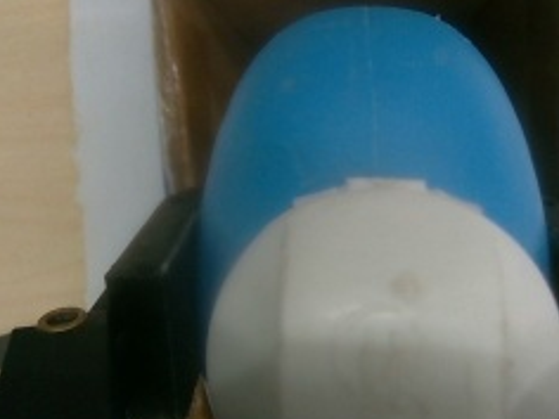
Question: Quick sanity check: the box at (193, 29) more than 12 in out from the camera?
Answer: no

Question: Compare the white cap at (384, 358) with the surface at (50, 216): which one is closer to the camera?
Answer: The white cap at (384, 358) is closer to the camera.

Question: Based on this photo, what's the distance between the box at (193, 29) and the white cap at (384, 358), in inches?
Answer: Around 4.5 in.

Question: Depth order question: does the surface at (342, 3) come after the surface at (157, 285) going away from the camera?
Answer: yes

